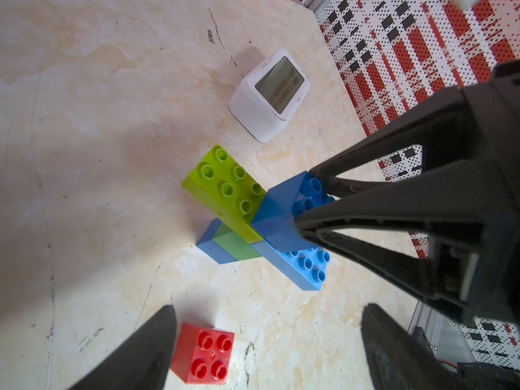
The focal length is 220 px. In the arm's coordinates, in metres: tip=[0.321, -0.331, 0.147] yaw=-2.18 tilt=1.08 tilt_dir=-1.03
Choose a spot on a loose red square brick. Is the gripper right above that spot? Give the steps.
Loose red square brick: pixel (203, 353)
Going straight down, the gripper lands at: (176, 314)
Offset right in the image ≈ 0.012 m
Offset up in the image ≈ -0.023 m
Image right, in the arm's axes = (cos(yaw), sin(yaw)) = (cos(-2.18), sin(-2.18)) = (-0.572, -0.820)
Image up, in the arm's axes = (-sin(yaw), cos(yaw)) = (0.820, -0.572)
Move = offset right * image right + offset up * image up = 0.012 * (-0.572, -0.820) + (-0.023) * (0.820, -0.572) = (-0.026, 0.003) m
Target = tip + move = (0.321, -0.331) + (-0.026, 0.003) = (0.295, -0.328) m
Distance to move = sqrt((-0.026)^2 + 0.003^2) = 0.026 m
Lined up (within 0.02 m)? 0.026 >= 0.02, so no
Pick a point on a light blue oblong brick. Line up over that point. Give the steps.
Light blue oblong brick: pixel (305, 266)
Going straight down, the gripper lands at: (176, 314)
Offset right in the image ≈ 0.056 m
Offset up in the image ≈ 0.029 m
Image right, in the arm's axes = (cos(yaw), sin(yaw)) = (cos(-2.18), sin(-2.18)) = (-0.572, -0.820)
Image up, in the arm's axes = (-sin(yaw), cos(yaw)) = (0.820, -0.572)
Move = offset right * image right + offset up * image up = 0.056 * (-0.572, -0.820) + 0.029 * (0.820, -0.572) = (-0.008, -0.063) m
Target = tip + move = (0.321, -0.331) + (-0.008, -0.063) = (0.313, -0.394) m
Distance to move = sqrt((-0.008)^2 + (-0.063)^2) = 0.064 m
Already lined up (within 0.02 m)? 0.064 >= 0.02, so no
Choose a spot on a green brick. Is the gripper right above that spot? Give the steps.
Green brick: pixel (233, 245)
Going straight down, the gripper lands at: (176, 314)
Offset right in the image ≈ 0.021 m
Offset up in the image ≈ 0.048 m
Image right, in the arm's axes = (cos(yaw), sin(yaw)) = (cos(-2.18), sin(-2.18)) = (-0.572, -0.820)
Image up, in the arm's axes = (-sin(yaw), cos(yaw)) = (0.820, -0.572)
Move = offset right * image right + offset up * image up = 0.021 * (-0.572, -0.820) + 0.048 * (0.820, -0.572) = (0.027, -0.045) m
Target = tip + move = (0.321, -0.331) + (0.027, -0.045) = (0.348, -0.376) m
Distance to move = sqrt(0.027^2 + (-0.045)^2) = 0.052 m
Lined up (within 0.02 m)? 0.052 >= 0.02, so no
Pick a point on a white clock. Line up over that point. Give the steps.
White clock: pixel (269, 96)
Going straight down, the gripper lands at: (176, 314)
Offset right in the image ≈ 0.057 m
Offset up in the image ≈ 0.233 m
Image right, in the arm's axes = (cos(yaw), sin(yaw)) = (cos(-2.18), sin(-2.18)) = (-0.572, -0.820)
Image up, in the arm's axes = (-sin(yaw), cos(yaw)) = (0.820, -0.572)
Move = offset right * image right + offset up * image up = 0.057 * (-0.572, -0.820) + 0.233 * (0.820, -0.572) = (0.158, -0.180) m
Target = tip + move = (0.321, -0.331) + (0.158, -0.180) = (0.479, -0.511) m
Distance to move = sqrt(0.158^2 + (-0.180)^2) = 0.240 m
Already lined up (within 0.02 m)? 0.240 >= 0.02, so no
